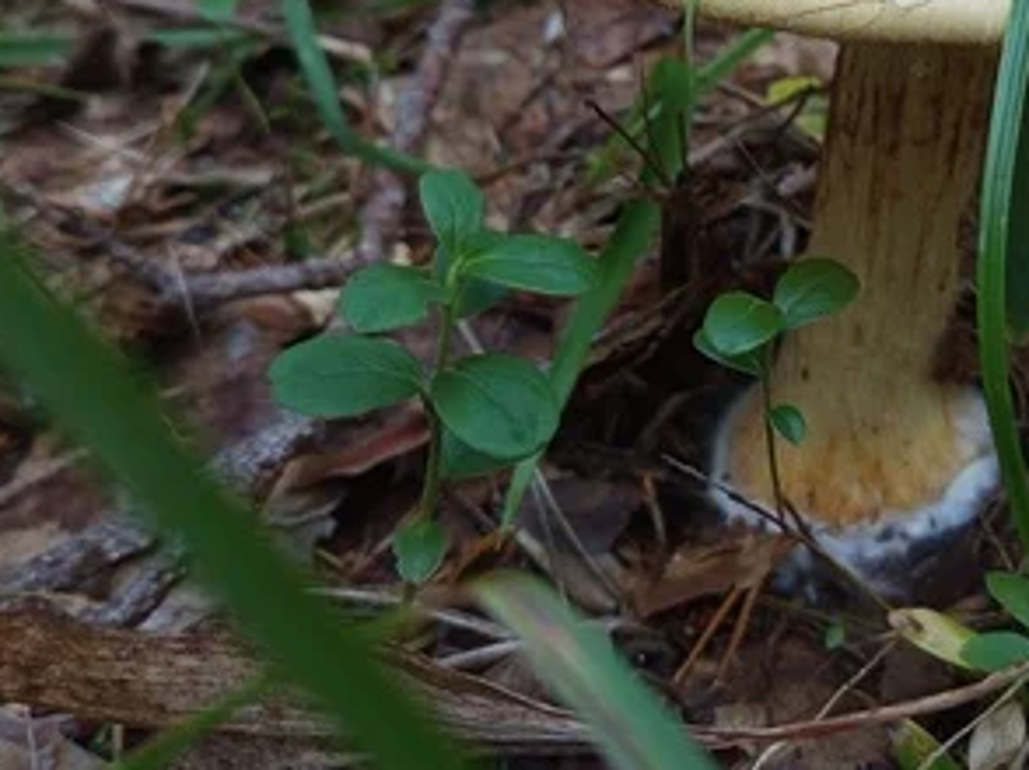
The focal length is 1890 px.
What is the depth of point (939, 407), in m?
0.26
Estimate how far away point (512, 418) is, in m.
0.20
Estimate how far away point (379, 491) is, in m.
0.25
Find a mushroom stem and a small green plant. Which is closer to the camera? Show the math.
Mushroom stem: pixel (894, 316), depth ≈ 25.2 cm
Small green plant: pixel (446, 383), depth ≈ 20.8 cm
Depths: 20.8 < 25.2
Closer: small green plant
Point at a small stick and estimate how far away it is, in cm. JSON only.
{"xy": [421, 103], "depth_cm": 30.6}
